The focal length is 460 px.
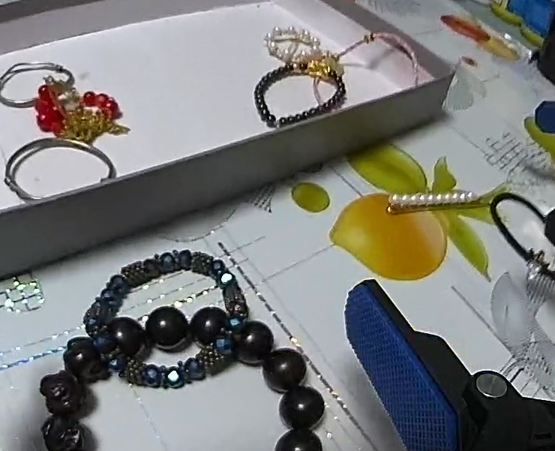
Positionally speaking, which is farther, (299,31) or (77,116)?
(299,31)

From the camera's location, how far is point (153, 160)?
215 mm

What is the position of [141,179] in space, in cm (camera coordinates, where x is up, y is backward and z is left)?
(1.6, -16.1, 4.9)

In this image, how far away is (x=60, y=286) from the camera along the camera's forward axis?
0.16 meters

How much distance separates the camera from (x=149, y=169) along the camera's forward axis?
16.0cm

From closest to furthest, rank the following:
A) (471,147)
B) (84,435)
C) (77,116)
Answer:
(84,435), (77,116), (471,147)

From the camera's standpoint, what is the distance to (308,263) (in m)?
0.20

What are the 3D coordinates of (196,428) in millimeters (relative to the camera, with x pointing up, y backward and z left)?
(-67, -140, 23)

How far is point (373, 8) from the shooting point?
428 mm

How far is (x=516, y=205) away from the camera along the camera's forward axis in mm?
251

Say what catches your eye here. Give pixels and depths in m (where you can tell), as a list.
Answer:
- black hair tie (510, 227)
- large dark wooden bead bracelet (283, 448)
- grey box tray (163, 185): 0.171 m
- gold pearl hairpin (437, 202): 0.234 m
- blue-green beaded bracelet (163, 268)

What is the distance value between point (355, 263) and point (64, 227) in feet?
0.40

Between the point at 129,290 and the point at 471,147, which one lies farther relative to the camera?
the point at 471,147

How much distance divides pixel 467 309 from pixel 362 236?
61mm

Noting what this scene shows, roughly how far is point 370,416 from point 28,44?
300 millimetres

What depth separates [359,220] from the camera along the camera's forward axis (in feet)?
0.72

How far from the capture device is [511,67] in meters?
0.40

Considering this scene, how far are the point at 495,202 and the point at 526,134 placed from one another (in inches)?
4.18
